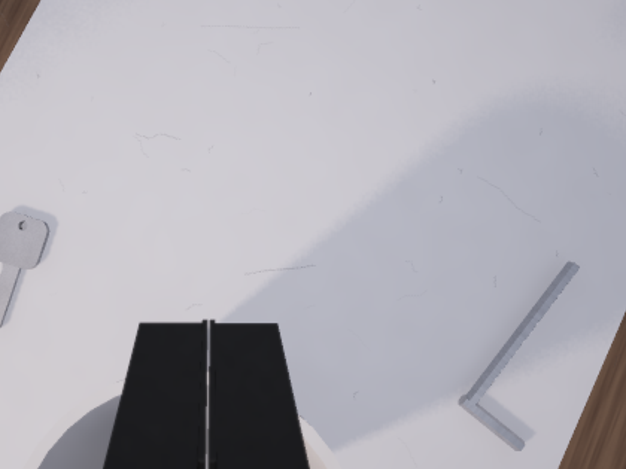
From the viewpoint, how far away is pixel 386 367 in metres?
0.218

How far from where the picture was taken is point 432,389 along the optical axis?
220 millimetres

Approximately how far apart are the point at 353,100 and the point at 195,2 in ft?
0.274

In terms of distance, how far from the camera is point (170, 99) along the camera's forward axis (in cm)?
20.9

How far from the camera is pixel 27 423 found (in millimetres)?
193

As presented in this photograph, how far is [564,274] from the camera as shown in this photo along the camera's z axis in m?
0.226

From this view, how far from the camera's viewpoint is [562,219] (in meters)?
0.232

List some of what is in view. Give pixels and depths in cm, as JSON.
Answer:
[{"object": "hex key", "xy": [507, 355], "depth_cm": 22.1}]

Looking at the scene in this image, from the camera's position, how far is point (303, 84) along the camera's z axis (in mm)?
218

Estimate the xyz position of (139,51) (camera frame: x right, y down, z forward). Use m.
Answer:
(-0.078, -0.082, 0.207)

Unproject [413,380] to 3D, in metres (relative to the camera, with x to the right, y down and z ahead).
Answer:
(0.038, 0.059, 0.219)

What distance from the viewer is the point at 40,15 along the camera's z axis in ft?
0.659
